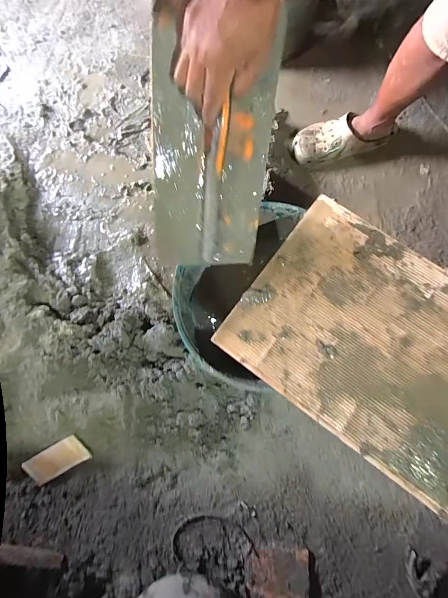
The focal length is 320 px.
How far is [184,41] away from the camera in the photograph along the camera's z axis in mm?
330

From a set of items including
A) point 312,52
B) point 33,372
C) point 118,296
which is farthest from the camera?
point 312,52

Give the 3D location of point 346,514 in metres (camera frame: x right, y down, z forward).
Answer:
(0.292, 0.514, 0.756)

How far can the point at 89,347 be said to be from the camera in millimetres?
734

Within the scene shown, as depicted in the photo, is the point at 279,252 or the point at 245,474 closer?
the point at 279,252

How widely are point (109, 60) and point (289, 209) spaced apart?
2.918 feet

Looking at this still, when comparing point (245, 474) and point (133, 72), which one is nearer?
point (245, 474)

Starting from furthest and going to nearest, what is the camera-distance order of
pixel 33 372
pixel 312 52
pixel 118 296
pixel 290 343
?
pixel 312 52
pixel 118 296
pixel 33 372
pixel 290 343

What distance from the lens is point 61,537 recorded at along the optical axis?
2.559 ft

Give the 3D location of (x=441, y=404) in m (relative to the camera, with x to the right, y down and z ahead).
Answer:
(0.303, 0.147, 0.442)

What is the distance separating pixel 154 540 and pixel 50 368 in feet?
1.60

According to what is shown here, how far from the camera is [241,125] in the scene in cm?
42.9

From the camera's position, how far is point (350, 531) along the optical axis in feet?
2.48

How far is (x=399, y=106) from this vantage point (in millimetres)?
728

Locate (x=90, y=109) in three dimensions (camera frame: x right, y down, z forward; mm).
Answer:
(-408, -581, 973)

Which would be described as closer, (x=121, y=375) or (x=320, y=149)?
(x=121, y=375)

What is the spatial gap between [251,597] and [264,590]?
0.03 metres

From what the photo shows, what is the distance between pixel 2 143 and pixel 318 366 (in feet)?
3.62

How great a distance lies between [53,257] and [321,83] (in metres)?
0.93

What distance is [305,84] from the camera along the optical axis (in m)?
0.95

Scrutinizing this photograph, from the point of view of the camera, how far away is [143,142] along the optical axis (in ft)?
3.07

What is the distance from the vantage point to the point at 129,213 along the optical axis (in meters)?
0.90

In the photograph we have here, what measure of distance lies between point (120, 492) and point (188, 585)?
9.82 inches
